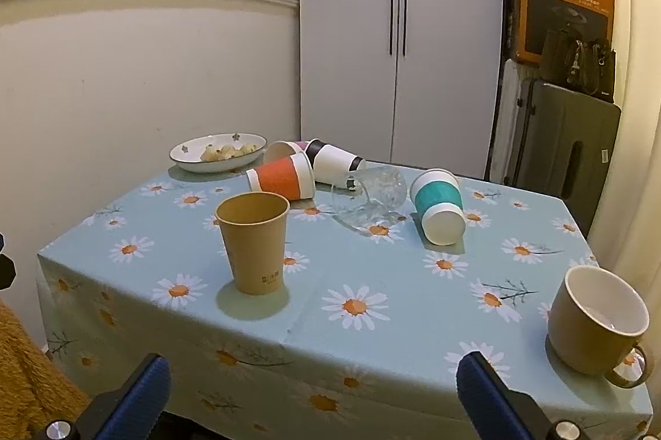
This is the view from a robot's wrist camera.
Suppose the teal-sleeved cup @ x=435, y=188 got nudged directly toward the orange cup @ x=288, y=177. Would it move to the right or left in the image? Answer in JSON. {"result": "left"}
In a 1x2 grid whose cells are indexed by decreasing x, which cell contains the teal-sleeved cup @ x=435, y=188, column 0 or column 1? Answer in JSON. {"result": "column 0"}
